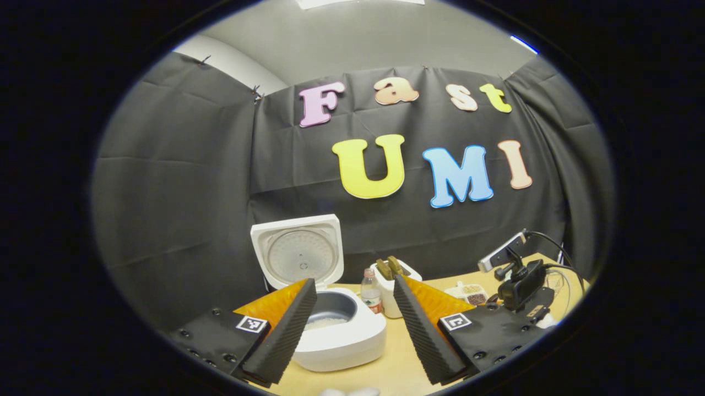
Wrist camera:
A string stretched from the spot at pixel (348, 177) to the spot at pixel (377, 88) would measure 649 mm.
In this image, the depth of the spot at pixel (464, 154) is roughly 751 mm.
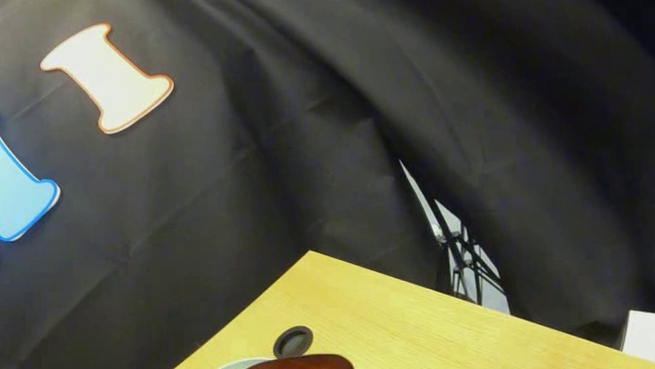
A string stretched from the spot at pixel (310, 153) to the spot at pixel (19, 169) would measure 558 mm.
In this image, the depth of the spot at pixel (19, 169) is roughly 370 mm.
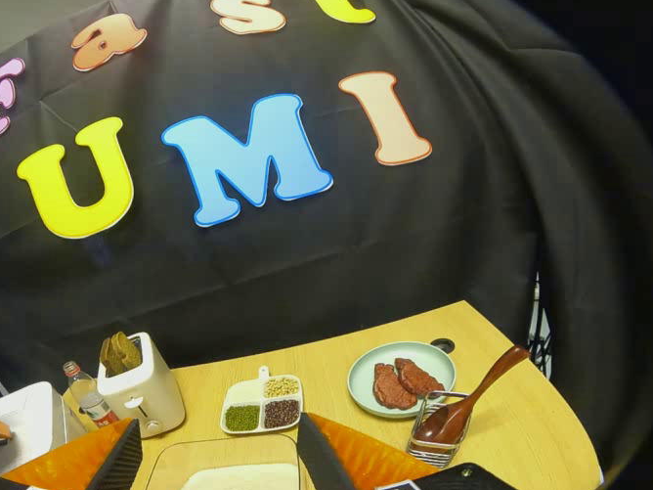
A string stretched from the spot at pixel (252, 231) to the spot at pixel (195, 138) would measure 290 mm.
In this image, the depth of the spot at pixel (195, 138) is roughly 670 mm.
